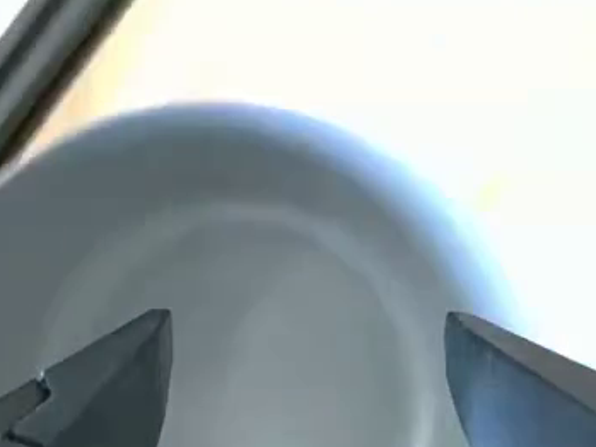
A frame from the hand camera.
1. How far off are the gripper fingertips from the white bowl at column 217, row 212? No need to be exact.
About 0.08 m from the white bowl.
